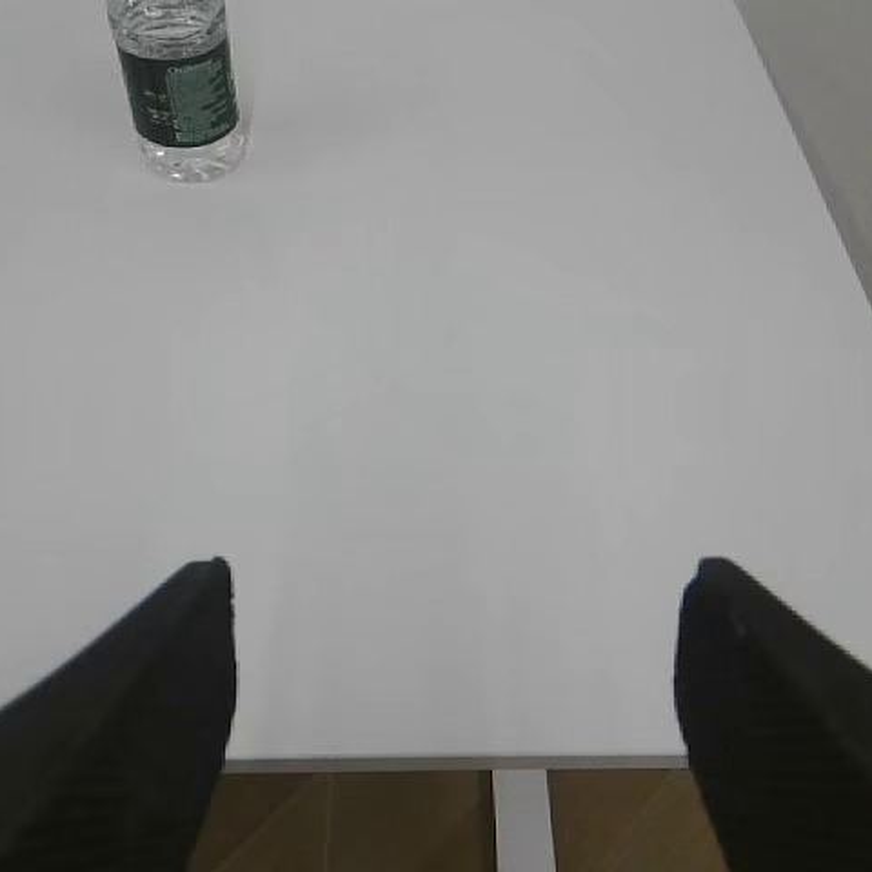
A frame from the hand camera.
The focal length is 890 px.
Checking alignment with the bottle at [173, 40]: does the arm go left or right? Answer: Left.
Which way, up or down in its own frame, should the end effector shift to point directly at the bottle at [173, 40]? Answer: Up.
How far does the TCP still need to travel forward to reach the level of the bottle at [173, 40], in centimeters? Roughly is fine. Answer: 40 centimeters.
